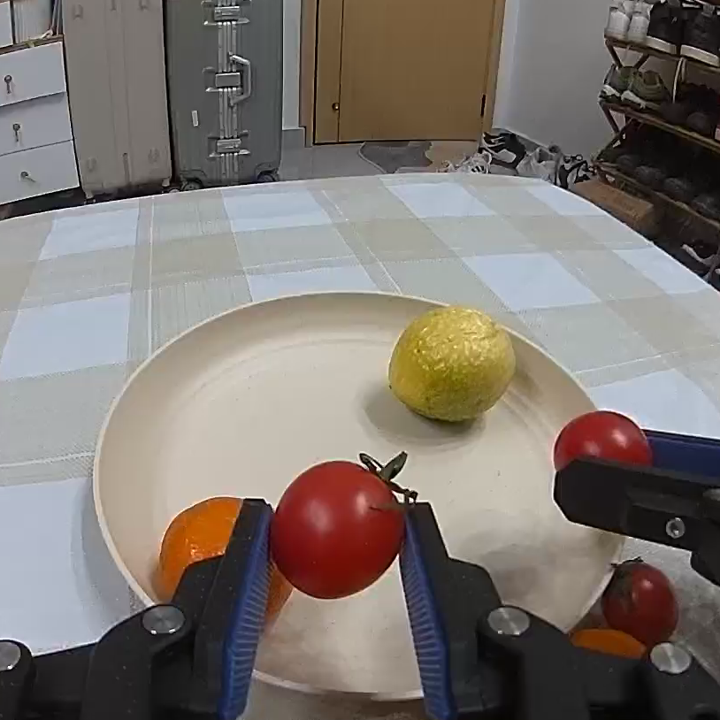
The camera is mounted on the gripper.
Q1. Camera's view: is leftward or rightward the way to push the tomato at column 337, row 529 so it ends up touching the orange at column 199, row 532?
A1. leftward

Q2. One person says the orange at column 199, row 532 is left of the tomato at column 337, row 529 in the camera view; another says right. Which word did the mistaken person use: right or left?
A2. right

